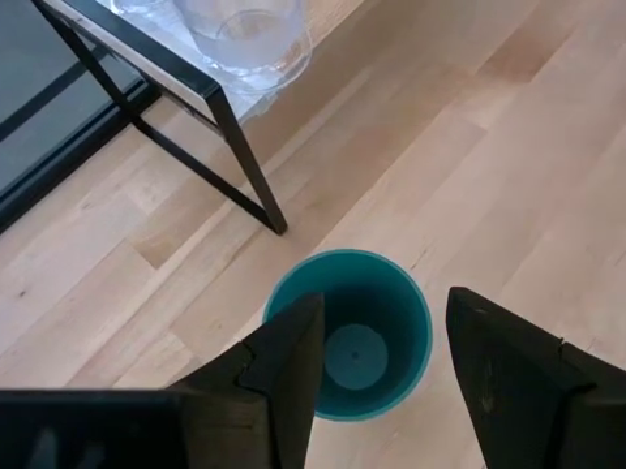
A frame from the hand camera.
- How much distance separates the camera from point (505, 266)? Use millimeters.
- Point (505, 266) sits about 334 mm away.
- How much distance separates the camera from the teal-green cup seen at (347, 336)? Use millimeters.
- The teal-green cup seen at (347, 336) sits about 324 mm away.
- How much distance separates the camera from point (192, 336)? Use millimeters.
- Point (192, 336) sits about 346 mm away.
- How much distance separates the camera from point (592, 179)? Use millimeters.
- Point (592, 179) sits about 355 mm away.
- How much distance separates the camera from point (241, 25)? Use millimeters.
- Point (241, 25) sits about 270 mm away.
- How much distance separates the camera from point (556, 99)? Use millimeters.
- Point (556, 99) sits about 392 mm away.
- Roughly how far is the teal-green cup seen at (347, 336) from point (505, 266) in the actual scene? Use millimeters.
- Estimated: 141 mm.
